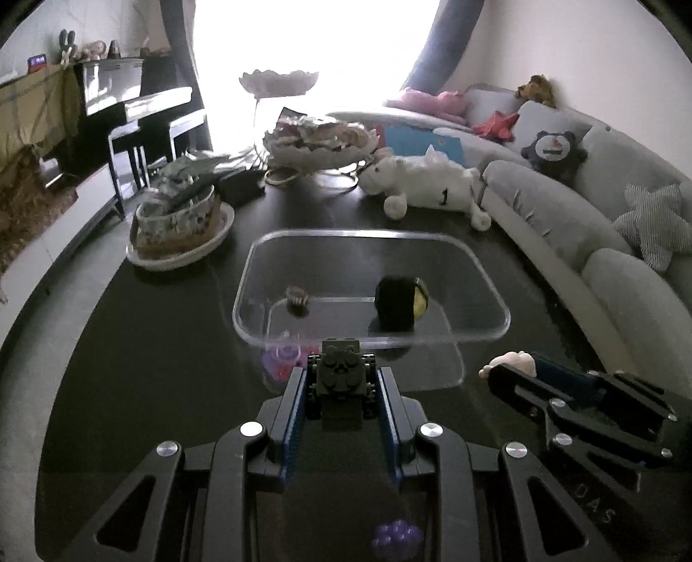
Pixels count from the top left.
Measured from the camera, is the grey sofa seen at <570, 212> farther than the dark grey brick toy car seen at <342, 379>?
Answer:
Yes
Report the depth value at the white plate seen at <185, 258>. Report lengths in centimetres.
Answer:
Approx. 38.9 cm
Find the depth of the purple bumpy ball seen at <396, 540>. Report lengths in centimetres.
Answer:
Approx. 14.0 cm
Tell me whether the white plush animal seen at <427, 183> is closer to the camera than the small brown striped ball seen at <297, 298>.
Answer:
No
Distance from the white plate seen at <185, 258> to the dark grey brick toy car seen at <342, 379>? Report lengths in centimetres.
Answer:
Approx. 38.2 cm
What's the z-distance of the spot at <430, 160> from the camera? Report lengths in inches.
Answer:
Approx. 22.5 in
